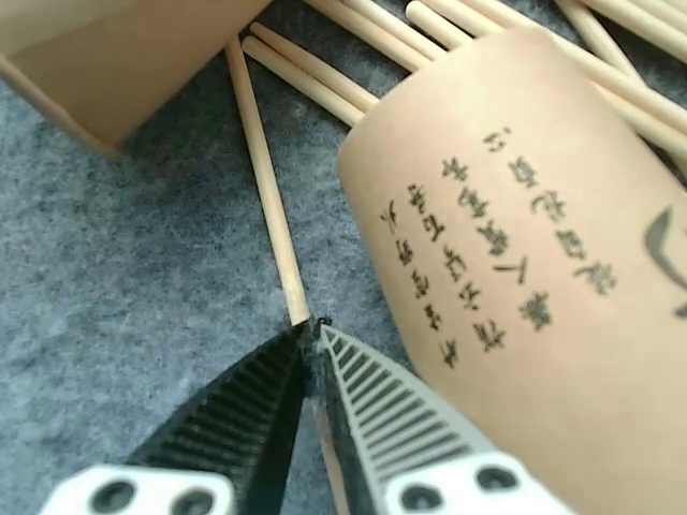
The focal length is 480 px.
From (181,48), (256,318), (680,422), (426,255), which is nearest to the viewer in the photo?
(680,422)

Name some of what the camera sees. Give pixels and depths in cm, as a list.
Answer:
- pale wooden chopstick [262,182]: 14.0 cm
- grey carpeted counter [107,300]: 14.2 cm

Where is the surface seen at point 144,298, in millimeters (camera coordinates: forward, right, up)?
(141, -57, -12)

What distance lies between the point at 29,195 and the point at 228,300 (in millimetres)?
70

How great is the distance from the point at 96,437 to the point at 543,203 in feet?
0.43

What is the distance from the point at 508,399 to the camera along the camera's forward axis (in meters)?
0.08

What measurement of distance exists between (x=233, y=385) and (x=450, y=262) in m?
0.05

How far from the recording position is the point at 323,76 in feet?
0.46

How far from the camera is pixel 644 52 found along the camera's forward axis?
0.14 meters

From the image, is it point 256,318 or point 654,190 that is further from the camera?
point 256,318

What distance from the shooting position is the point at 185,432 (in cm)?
8.6

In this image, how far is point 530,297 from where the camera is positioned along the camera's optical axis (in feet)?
0.25

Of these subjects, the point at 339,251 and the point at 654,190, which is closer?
the point at 654,190

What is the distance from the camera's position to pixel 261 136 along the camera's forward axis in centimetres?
14.2

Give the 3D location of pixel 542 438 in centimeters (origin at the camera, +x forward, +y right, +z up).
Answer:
(7.4, 3.0, -2.7)

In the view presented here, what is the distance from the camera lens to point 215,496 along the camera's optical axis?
69 millimetres

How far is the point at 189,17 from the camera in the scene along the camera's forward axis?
108mm

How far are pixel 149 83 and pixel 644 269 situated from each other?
4.20 inches
